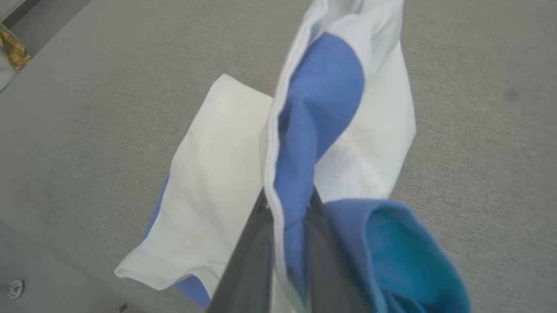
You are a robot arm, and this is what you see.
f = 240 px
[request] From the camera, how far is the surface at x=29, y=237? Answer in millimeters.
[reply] 274
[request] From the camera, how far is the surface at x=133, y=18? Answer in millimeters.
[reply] 388
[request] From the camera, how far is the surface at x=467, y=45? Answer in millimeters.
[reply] 254
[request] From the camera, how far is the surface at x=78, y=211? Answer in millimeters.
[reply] 266
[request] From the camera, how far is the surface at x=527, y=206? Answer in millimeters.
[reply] 178
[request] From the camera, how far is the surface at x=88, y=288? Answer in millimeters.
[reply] 608
